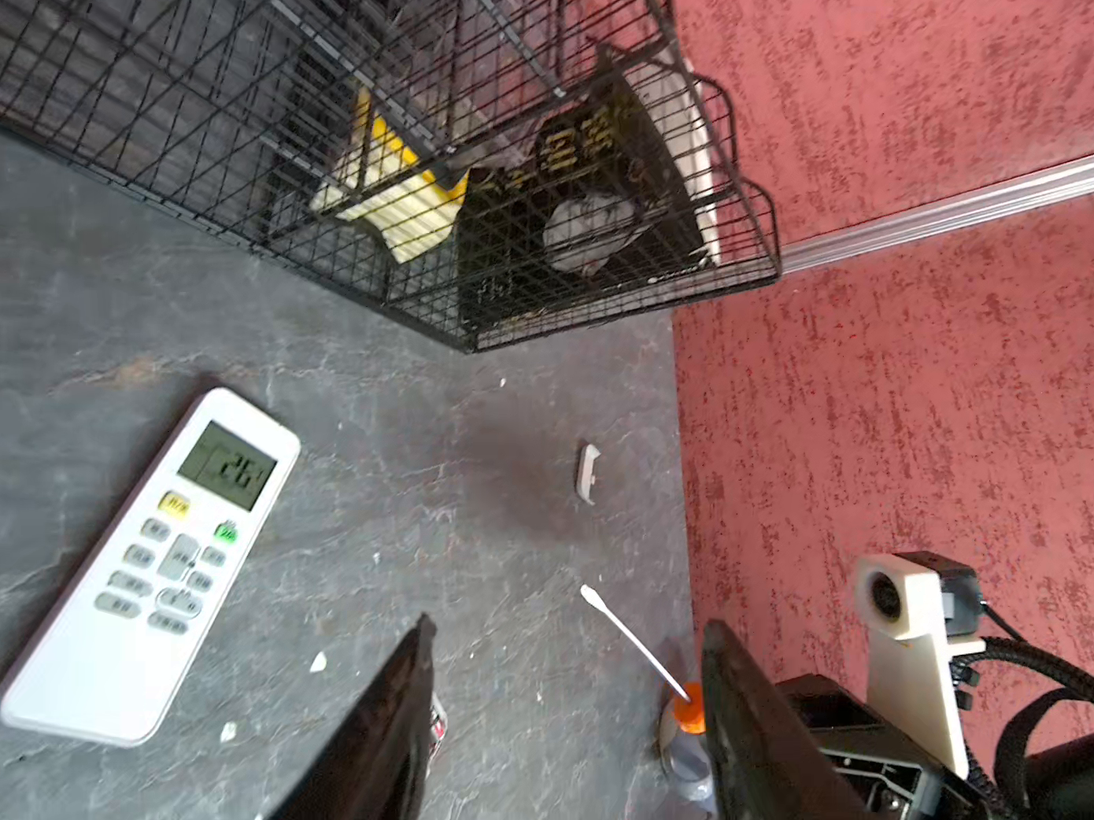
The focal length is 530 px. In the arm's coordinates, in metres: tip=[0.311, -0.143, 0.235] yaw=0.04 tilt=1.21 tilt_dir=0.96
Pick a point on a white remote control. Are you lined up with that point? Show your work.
White remote control: pixel (94, 681)
Where the gripper would land if lowered vertically: (79, 618)
Offset right in the image ≈ 0.009 m
Offset up in the image ≈ -0.020 m
Image right, in the arm's axes = (cos(yaw), sin(yaw)) = (cos(0.04), sin(0.04)) = (0.999, 0.040)
Image up, in the arm's axes = (-sin(yaw), cos(yaw)) = (-0.040, 0.999)
Move = offset right * image right + offset up * image up = 0.009 * (0.999, 0.040) + (-0.020) * (-0.040, 0.999) = (0.010, -0.020) m
New position = tip + move = (0.311, -0.143) + (0.010, -0.020) = (0.321, -0.163) m
Distance to move = sqrt(0.010^2 + (-0.020)^2) = 0.022 m
Lined up (within 0.02 m)? 0.022 >= 0.02, so no
